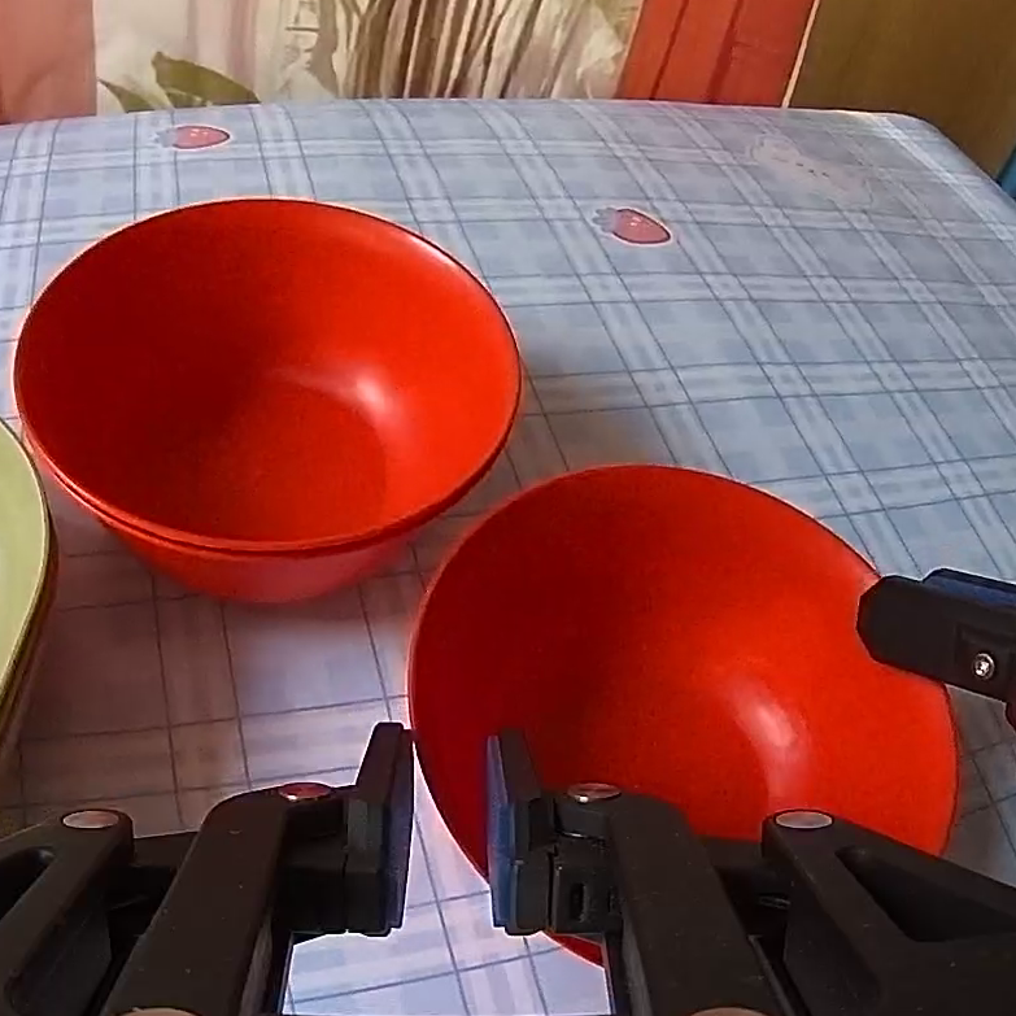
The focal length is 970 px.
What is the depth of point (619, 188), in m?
0.41
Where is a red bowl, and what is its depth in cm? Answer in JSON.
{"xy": [248, 375], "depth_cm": 27.7}
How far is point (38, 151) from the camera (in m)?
0.37
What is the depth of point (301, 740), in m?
0.23
